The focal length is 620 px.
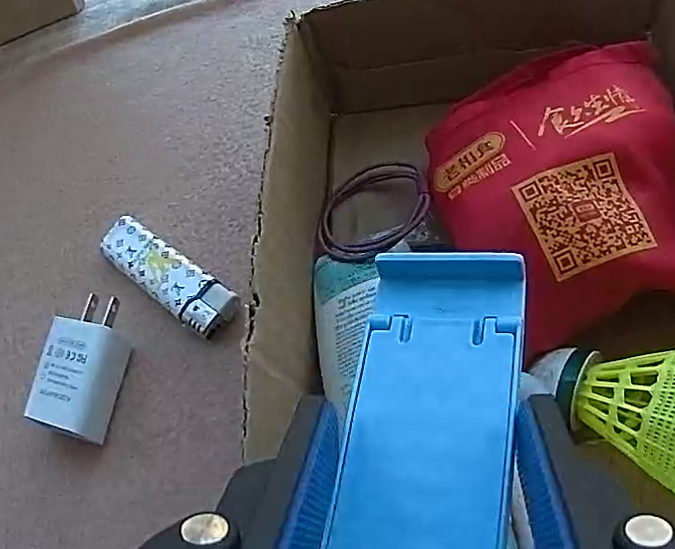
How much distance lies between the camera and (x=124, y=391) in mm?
256

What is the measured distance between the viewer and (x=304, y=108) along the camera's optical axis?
0.251 metres

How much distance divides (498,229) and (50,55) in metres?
0.367

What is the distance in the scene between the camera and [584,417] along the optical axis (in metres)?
0.181

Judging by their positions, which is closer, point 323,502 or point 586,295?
point 323,502

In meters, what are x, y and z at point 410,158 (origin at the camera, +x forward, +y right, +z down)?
(0.271, 0.032, -0.052)

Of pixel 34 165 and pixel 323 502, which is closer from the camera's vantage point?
pixel 323 502

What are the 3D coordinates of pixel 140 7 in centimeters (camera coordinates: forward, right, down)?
(40.2, -14.7, -18.9)

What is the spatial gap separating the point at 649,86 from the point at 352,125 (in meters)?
0.138

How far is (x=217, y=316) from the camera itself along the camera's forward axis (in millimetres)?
252

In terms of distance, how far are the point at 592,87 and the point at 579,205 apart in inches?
2.12

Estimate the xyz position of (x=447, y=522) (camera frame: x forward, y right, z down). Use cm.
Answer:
(11.1, 2.0, 4.8)

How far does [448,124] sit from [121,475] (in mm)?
196

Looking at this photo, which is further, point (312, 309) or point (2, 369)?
point (2, 369)

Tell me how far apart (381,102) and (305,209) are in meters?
0.080

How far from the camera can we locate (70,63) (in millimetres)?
390

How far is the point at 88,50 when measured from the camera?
15.40 inches

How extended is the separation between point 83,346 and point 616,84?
23.5 centimetres

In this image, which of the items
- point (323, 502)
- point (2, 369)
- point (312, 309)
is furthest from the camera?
point (2, 369)

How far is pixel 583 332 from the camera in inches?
8.34

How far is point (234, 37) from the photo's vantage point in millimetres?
354

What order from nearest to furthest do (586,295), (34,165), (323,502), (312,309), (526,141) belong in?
(323,502)
(586,295)
(526,141)
(312,309)
(34,165)

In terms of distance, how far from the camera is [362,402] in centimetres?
13.2
